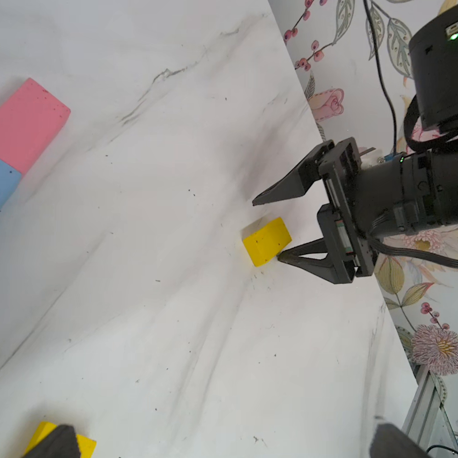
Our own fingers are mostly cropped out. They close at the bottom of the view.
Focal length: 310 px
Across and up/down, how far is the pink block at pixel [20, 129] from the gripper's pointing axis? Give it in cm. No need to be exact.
The gripper should go 13 cm left and 7 cm up.
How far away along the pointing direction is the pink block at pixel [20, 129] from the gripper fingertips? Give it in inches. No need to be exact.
About 6 in along the axis.
